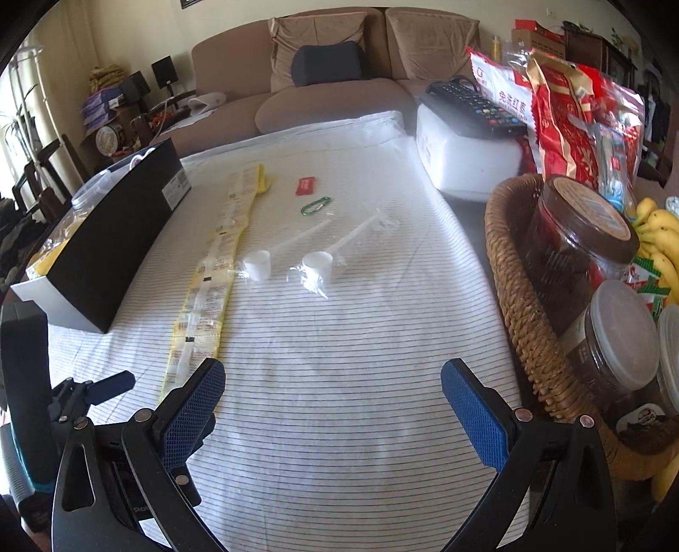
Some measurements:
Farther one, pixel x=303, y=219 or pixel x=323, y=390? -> Measured from the camera, the farther of pixel x=303, y=219 and pixel x=323, y=390 is pixel x=303, y=219.
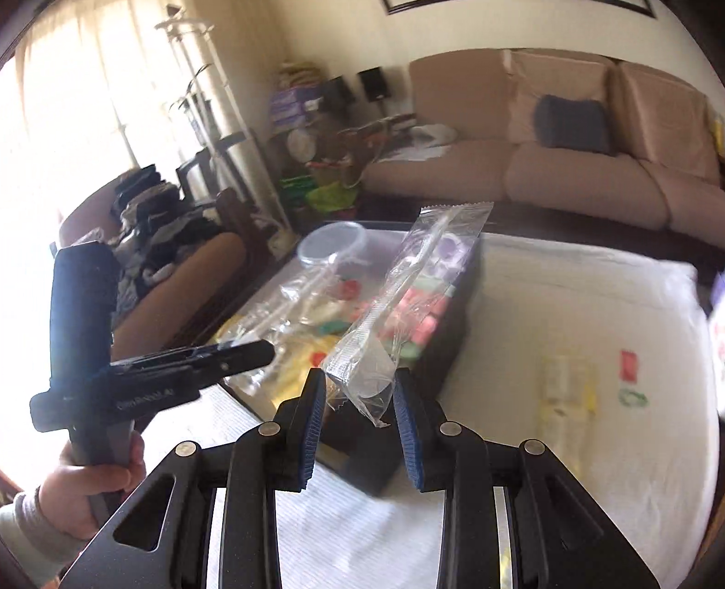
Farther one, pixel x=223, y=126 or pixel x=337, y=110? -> Measured from the camera, the farther of pixel x=223, y=126 and pixel x=337, y=110 is pixel x=337, y=110.
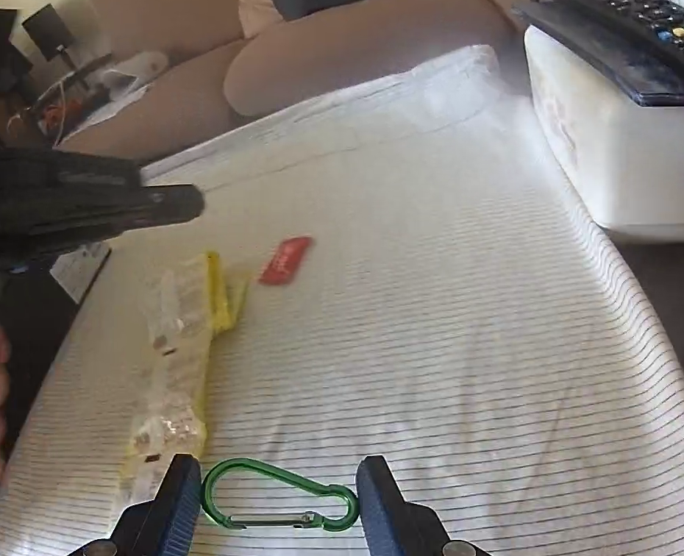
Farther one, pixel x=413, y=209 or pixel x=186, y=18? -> Measured from the camera, the farther of pixel x=413, y=209 and pixel x=186, y=18 is pixel x=186, y=18.
